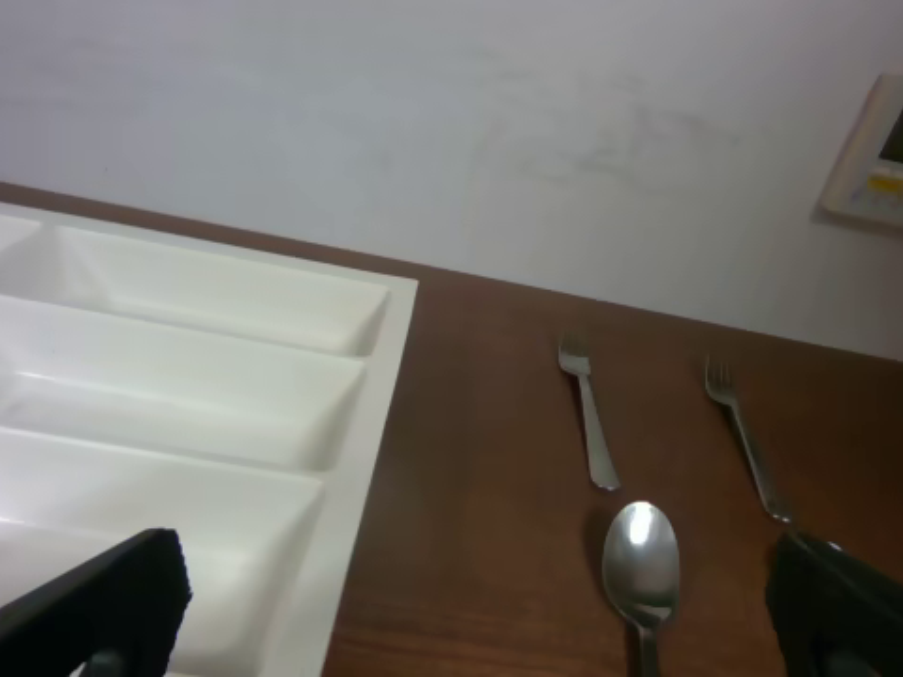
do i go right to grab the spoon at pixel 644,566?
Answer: Yes.
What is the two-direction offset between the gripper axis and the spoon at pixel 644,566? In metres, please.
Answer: 0.085 metres right; 0.158 metres down.
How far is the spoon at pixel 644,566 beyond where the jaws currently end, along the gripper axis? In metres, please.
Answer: 0.156 metres.
